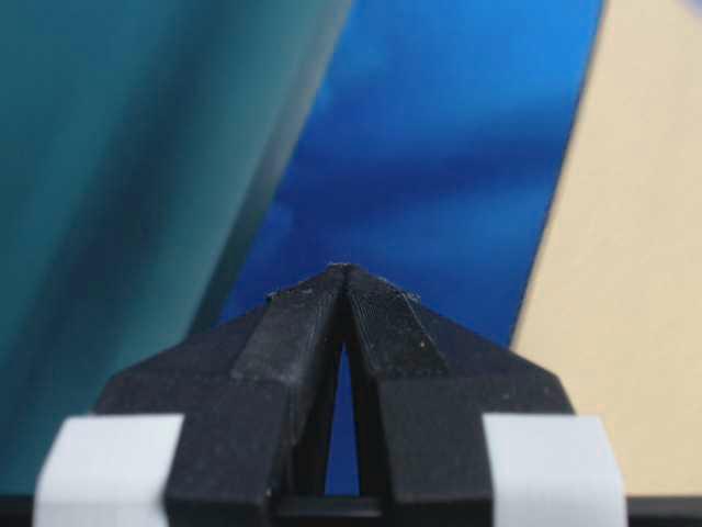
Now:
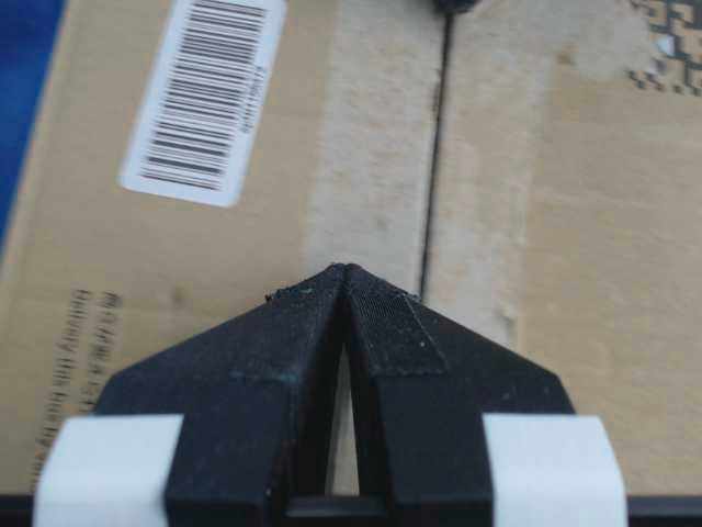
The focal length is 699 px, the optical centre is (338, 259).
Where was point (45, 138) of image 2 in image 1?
out of view
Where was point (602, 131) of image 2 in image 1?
out of view
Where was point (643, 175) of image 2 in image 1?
out of view
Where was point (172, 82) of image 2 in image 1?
out of view
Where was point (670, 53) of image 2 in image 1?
out of view
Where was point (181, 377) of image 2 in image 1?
on the gripper
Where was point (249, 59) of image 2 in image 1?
out of view
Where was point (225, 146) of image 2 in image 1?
out of view
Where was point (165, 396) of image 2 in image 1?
on the gripper
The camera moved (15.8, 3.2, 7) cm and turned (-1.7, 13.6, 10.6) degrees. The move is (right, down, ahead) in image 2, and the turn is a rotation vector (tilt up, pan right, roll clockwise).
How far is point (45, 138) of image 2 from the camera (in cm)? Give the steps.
Match in image 1: out of view, so can't triangulate
Depth by eye ~ 18.1 cm
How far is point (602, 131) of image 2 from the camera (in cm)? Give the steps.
Match in image 1: out of view, so can't triangulate
Depth by eye ~ 18.9 cm
